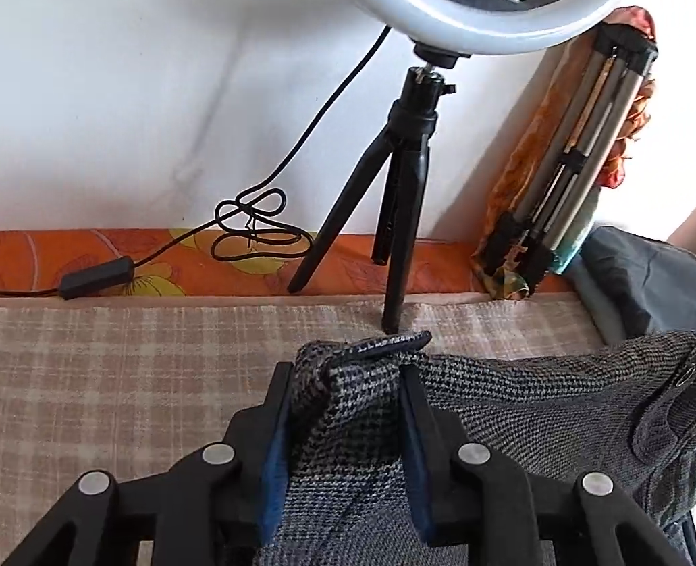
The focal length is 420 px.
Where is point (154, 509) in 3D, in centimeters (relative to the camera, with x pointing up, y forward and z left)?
(-4.2, 6.2, 3.5)

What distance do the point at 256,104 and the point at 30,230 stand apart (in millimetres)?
258

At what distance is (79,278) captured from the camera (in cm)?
28.5

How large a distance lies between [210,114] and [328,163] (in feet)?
0.369

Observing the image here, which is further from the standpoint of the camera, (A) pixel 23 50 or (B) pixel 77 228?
(B) pixel 77 228

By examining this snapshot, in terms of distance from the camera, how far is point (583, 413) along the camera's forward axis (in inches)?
6.00

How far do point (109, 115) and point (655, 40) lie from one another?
0.472 m

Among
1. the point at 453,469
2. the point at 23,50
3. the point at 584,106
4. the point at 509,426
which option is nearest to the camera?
the point at 453,469

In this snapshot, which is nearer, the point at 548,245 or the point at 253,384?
the point at 253,384

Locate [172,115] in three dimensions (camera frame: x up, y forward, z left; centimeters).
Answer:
(13.2, 28.9, 13.9)

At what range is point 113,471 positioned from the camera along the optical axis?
209mm

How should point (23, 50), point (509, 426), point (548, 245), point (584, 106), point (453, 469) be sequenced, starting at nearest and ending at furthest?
point (453, 469), point (509, 426), point (23, 50), point (584, 106), point (548, 245)

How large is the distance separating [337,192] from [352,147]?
4.8 centimetres

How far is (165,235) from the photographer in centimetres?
35.9

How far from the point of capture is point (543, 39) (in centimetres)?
20.3

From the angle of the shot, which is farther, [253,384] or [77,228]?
[77,228]

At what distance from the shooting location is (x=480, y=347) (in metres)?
0.358

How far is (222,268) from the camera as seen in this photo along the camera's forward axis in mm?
347

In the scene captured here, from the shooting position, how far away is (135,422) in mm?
236

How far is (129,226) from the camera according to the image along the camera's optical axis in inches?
13.87

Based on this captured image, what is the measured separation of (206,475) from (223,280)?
284 mm

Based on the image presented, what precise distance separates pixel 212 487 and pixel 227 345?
9.34 inches

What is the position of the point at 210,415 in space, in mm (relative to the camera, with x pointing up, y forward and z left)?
(-88, 256, 91)
